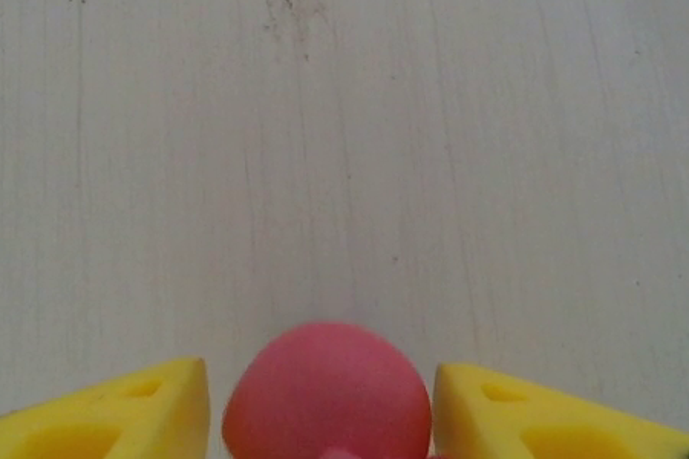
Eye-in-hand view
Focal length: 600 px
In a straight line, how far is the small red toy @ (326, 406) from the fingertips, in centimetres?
1.7 centimetres
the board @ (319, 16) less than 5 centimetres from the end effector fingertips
no
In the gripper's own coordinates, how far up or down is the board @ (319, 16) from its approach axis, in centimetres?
up 4.5 centimetres
